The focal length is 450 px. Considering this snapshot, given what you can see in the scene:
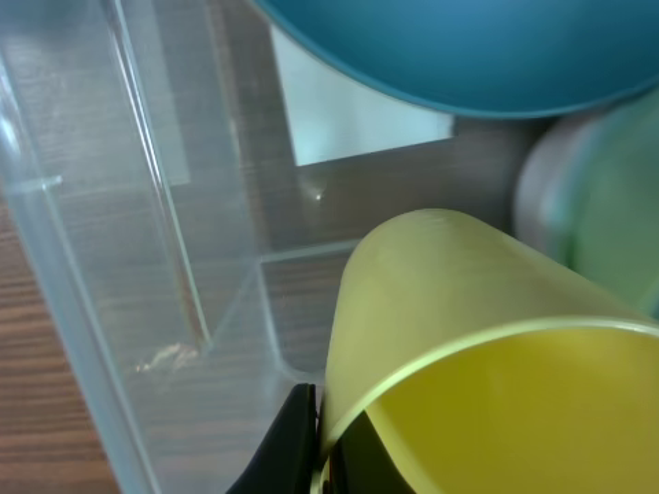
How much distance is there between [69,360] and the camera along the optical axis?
229 mm

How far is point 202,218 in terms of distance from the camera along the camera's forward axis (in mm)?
209

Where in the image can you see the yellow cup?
(505, 358)

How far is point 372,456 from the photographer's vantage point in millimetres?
64

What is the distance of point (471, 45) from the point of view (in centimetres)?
16.7

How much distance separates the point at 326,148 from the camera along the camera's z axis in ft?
0.663

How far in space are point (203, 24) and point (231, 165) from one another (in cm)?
5.9

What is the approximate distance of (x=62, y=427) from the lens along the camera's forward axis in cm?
24.2

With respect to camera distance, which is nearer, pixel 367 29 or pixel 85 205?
pixel 367 29

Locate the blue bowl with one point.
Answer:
[505, 48]

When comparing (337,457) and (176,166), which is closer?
(337,457)

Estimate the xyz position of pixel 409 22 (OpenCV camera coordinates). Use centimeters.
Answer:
(3.1, -8.5, 16.9)

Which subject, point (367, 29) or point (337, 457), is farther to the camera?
point (367, 29)

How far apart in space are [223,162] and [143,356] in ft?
0.347

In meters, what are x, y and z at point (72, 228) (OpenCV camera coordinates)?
(-0.114, -0.008, 0.195)

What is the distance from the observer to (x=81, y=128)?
18.7 centimetres

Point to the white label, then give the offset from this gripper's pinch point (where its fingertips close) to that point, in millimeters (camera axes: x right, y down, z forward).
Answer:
(354, 115), offset (12, -92, 102)

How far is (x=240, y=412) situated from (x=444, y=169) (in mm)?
167

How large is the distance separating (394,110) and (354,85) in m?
0.021

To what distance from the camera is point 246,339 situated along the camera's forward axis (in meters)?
0.231
